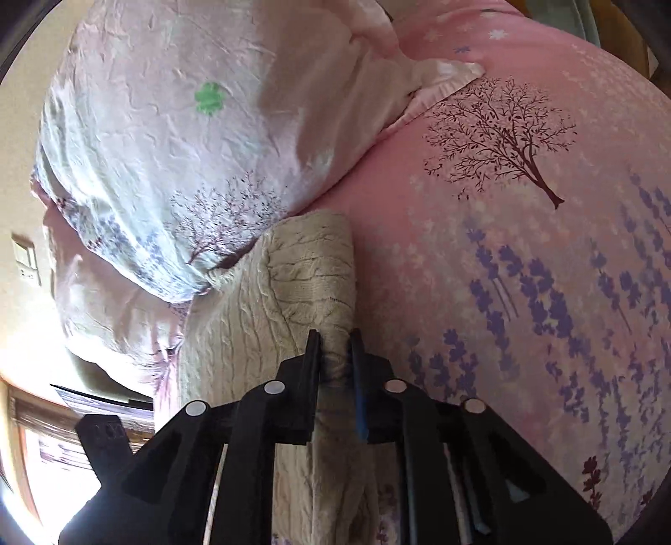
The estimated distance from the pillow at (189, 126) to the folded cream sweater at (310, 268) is 135 mm.
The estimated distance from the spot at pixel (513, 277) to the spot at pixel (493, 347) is 35 mm.
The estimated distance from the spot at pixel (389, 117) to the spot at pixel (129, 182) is 233 mm.
